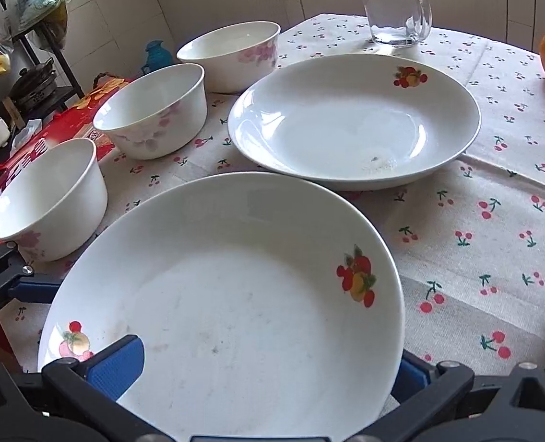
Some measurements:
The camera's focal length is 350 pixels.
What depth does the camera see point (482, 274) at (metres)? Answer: Depth: 0.166 metres.
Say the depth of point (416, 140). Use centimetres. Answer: It's about 24.8 centimetres away.
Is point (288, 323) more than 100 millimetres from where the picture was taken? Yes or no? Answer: Yes
